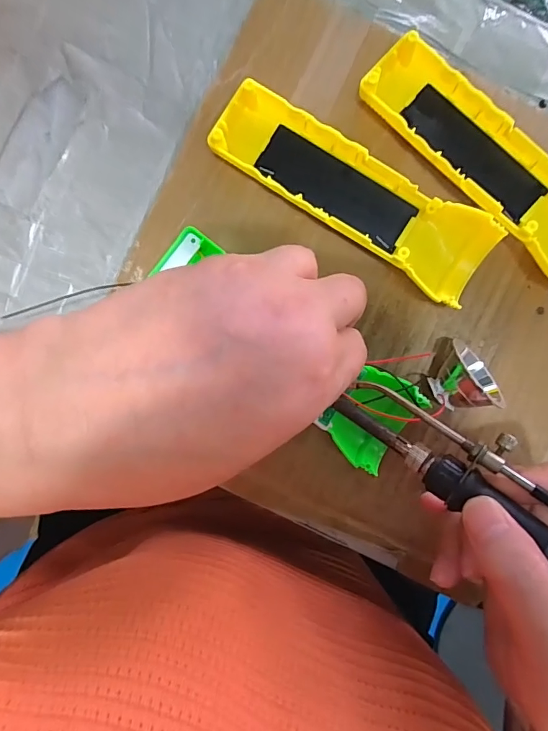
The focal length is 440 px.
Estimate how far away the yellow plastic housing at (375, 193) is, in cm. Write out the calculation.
Endpoints: (225, 106), (477, 269)
Actual size ≈ 16.8 cm
Size in the image = √((477 − 225)² + (269 − 106)²) = 300 px
Depth = focal length × actual size ÷ size in the image = 440 × 16.8 ÷ 300 = 24.6 cm
